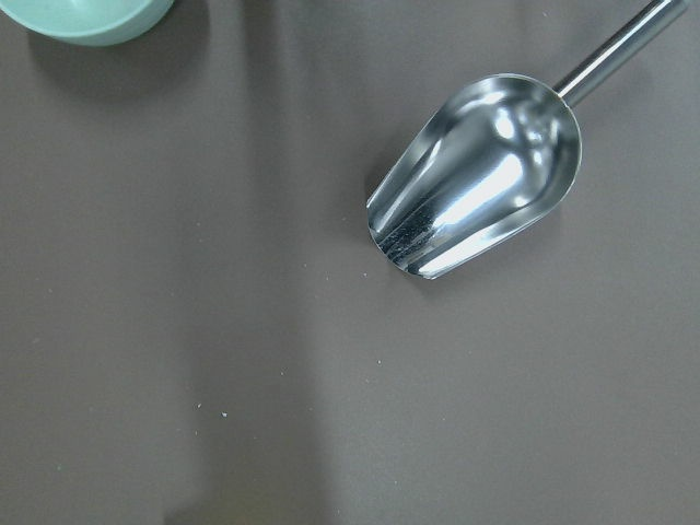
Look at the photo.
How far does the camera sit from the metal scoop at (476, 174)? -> That's 33.8 centimetres.
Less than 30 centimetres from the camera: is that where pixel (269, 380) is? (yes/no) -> No.
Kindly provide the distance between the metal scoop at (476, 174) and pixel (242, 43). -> Approximately 19.3 centimetres.
